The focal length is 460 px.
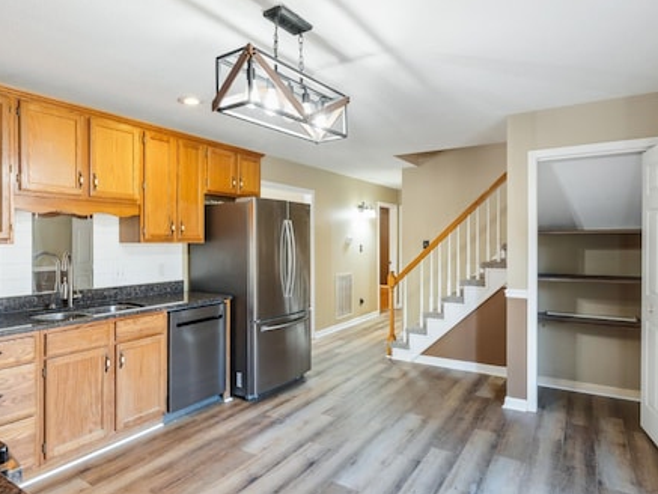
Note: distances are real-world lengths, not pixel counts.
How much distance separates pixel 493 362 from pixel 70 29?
4.55 metres

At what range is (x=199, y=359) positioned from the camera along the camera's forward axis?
3584mm

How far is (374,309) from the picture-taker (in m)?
7.85

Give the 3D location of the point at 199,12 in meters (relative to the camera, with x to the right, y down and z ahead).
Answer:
(-0.57, -1.02, 1.97)

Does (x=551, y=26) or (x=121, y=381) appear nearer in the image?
(x=551, y=26)

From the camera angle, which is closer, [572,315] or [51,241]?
[51,241]

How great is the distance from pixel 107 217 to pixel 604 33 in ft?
11.2

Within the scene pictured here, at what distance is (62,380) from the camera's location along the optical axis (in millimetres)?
2660

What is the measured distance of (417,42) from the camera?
7.80ft

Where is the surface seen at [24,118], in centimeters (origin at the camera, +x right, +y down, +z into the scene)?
(-190, -81, 272)

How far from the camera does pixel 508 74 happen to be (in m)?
2.88

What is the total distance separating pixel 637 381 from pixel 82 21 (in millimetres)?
4778

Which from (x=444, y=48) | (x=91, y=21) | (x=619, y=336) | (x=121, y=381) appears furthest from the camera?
(x=619, y=336)

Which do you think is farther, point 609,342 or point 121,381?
point 609,342

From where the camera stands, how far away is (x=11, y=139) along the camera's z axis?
104 inches

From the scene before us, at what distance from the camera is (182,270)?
4187mm

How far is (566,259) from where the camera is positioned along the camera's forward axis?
14.7 ft

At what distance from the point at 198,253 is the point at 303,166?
7.11ft

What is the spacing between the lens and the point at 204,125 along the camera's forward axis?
3.69 metres

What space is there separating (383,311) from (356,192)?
91.1 inches

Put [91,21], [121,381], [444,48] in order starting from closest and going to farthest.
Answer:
[91,21]
[444,48]
[121,381]

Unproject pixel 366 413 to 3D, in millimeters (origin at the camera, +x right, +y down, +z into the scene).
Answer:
(280, 1300, 3665)

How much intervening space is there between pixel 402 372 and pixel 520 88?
2891mm
